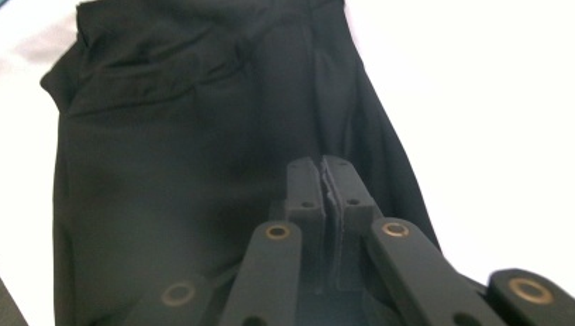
<question>Is pixel column 172, row 253 nearer to the camera than the garment @ column 189, row 151, or the other way round? Tell me briefly.</question>
<answer>Should be pixel column 172, row 253.</answer>
<question>Pixel column 165, row 78 — depth? Tell me briefly.</question>
<answer>208 millimeters, roughly.</answer>
<question>Please determine whether pixel column 42, row 52 is closer to the camera than pixel column 429, row 249.</question>
<answer>no</answer>
<question>Give me the direct distance from the garment @ column 189, row 151 to pixel column 429, row 249. Answer in a sentence.</question>
<answer>That's roughly 147 millimeters.</answer>
<question>Is pixel column 68, row 17 in excess of 400 millimeters from the lens?</question>
<answer>no</answer>
<question>which is deeper pixel column 468, row 261 or pixel column 420, row 88
Answer in a sentence.</question>
<answer>That would be pixel column 420, row 88.</answer>
<question>Any idea how far pixel column 165, row 78 is from pixel column 172, row 253? Tell me briefly.</question>
<answer>Approximately 120 millimeters.</answer>
